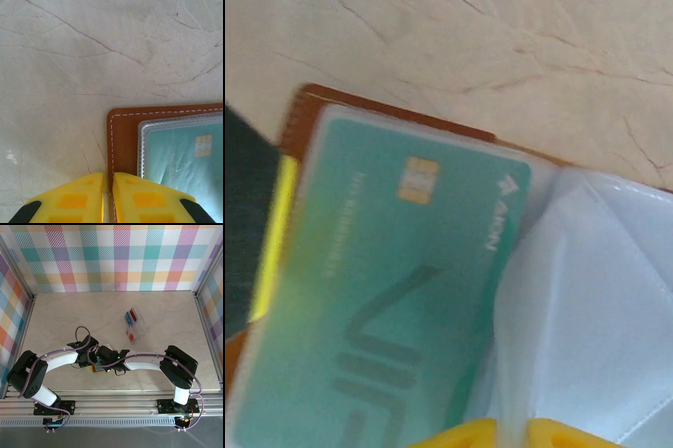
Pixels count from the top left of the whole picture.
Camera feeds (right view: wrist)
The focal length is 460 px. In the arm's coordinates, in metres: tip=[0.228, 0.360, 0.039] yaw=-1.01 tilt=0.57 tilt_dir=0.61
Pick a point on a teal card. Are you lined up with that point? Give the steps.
Teal card: at (370, 327)
Spot straight below the gripper: (513, 431)
Error right in the picture ≈ -0.034 m
Error up in the picture ≈ 0.023 m
Picture right, in the arm's axes = (cos(yaw), sin(yaw)) = (cos(-1.01), sin(-1.01)) = (0.532, -0.847)
Picture up, in the arm's axes = (-sin(yaw), cos(yaw)) = (0.847, 0.532)
Move = error right * picture right + error up * picture up = -0.034 * (0.532, -0.847) + 0.023 * (0.847, 0.532) = (0.001, 0.041) m
Goal = tip + move = (0.228, 0.360) + (0.001, 0.041) = (0.229, 0.401) m
Distance to move = sqrt(0.001^2 + 0.041^2) = 0.041 m
Lined up (within 0.02 m)? 0.041 >= 0.02, so no
